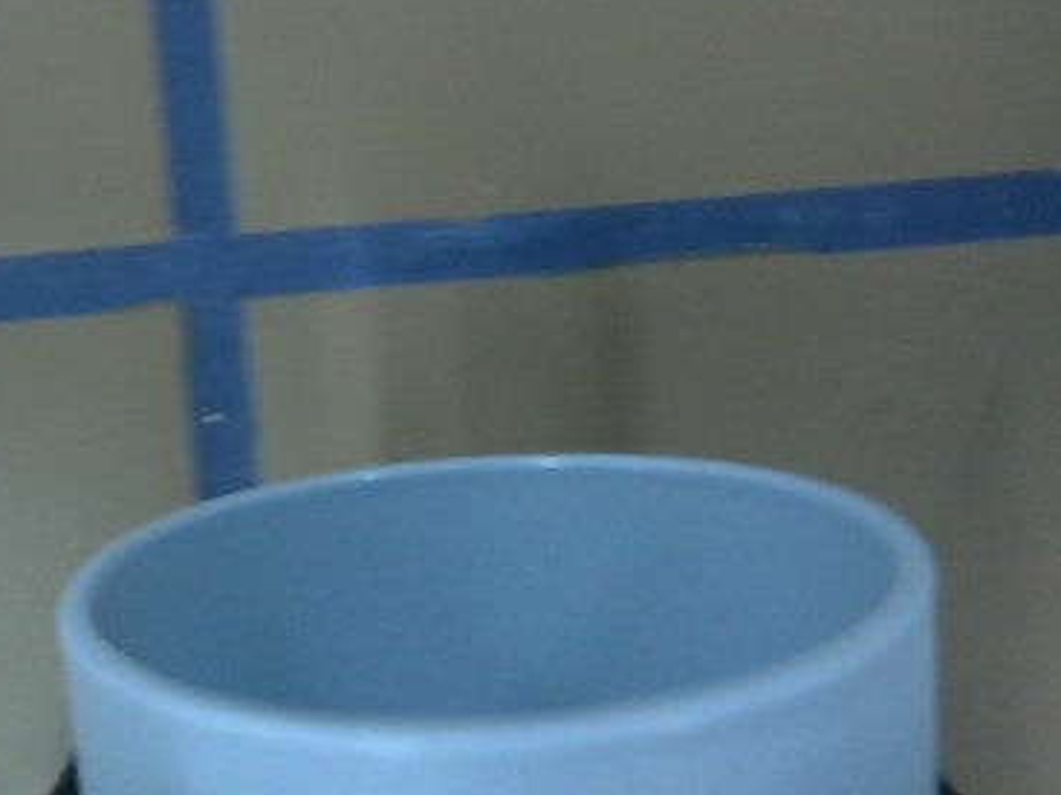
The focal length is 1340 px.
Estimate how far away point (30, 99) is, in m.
0.207
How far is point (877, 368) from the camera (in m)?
0.202
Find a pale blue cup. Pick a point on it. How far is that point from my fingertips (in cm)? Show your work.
Where the fingertips would meet: pixel (483, 773), depth ≈ 16.0 cm
Pale blue cup: pixel (400, 779), depth ≈ 9.9 cm
Ahead = object depth - fingertip depth = 9.9 - 16.0 = -6.1 cm
Right of the fingertips ≈ -1.1 cm
Down from the fingertips ≈ -2.2 cm
Distance = sqrt(ahead^2 + right^2 + down^2) = sqrt((-6.1)^2 + (-1.1)^2 + (-2.2)^2) = 6.6 cm
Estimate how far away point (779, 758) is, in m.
0.108
